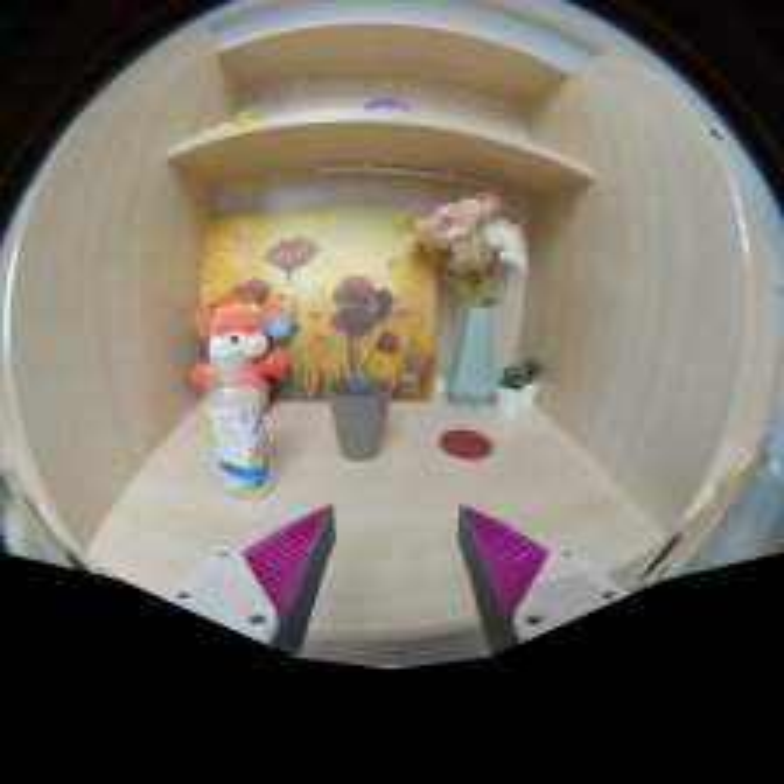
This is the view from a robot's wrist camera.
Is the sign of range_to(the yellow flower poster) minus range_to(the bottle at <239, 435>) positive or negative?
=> positive
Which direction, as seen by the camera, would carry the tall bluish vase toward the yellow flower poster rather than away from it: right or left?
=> left
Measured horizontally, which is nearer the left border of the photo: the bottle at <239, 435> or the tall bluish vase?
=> the bottle
